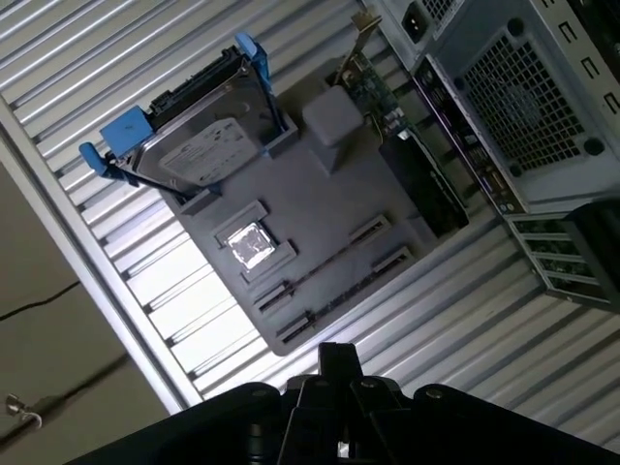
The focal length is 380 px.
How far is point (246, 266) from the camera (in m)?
0.354
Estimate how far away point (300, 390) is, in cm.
11.8
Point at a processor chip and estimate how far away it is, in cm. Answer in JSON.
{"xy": [250, 244], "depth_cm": 35.5}
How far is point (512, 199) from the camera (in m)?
0.325
